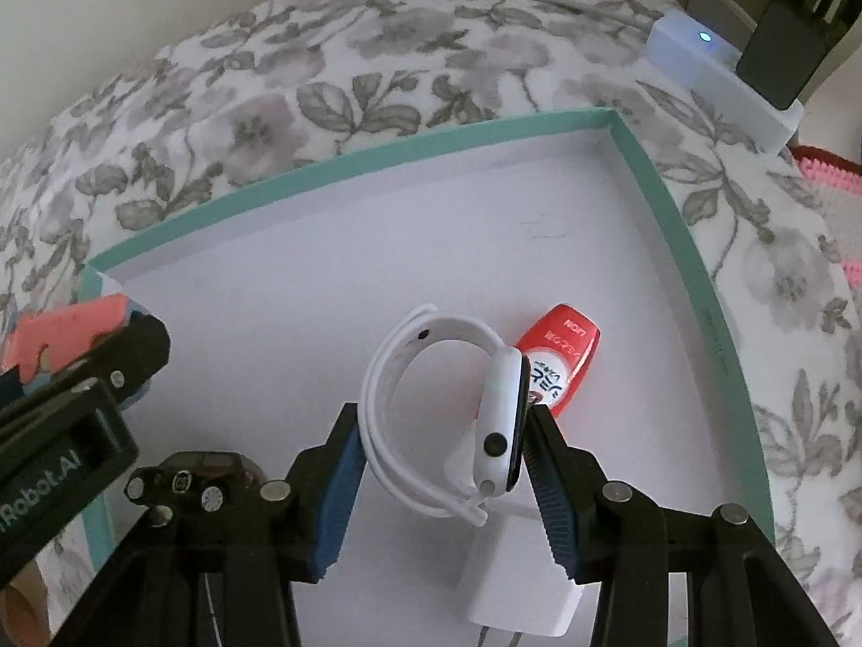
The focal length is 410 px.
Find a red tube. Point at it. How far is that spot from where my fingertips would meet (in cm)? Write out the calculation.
Where the fingertips would meet: at (444, 418), depth ≈ 12.9 cm
Red tube: at (557, 353), depth ≈ 14.1 cm
Forward = object depth − fingertip depth = 14.1 − 12.9 = 1.2 cm
Right of the fingertips ≈ 4.0 cm
Down from the fingertips ≈ -2.0 cm
Distance = √(forward² + right² + down²) = √(1.2² + 4.0² + (-2.0)²) = 4.6 cm
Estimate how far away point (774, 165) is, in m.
0.188
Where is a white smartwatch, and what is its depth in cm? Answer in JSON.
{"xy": [501, 417], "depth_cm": 9.6}
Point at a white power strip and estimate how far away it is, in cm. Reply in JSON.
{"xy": [720, 70], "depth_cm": 18.3}
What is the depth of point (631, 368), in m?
0.156
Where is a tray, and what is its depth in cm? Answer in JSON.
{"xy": [368, 157], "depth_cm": 17.2}
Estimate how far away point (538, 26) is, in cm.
23.6
